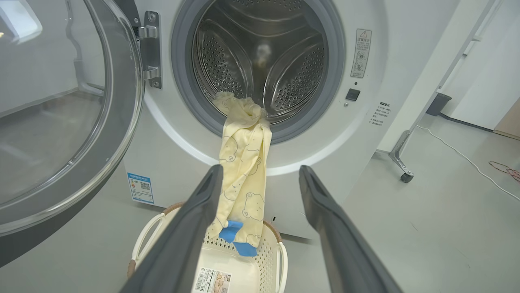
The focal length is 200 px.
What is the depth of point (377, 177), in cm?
106.8
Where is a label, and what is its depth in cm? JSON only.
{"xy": [363, 33], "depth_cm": 34.6}
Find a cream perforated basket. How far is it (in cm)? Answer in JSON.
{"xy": [258, 273], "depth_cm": 49.9}
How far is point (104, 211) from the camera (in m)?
0.588
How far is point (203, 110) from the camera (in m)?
0.452
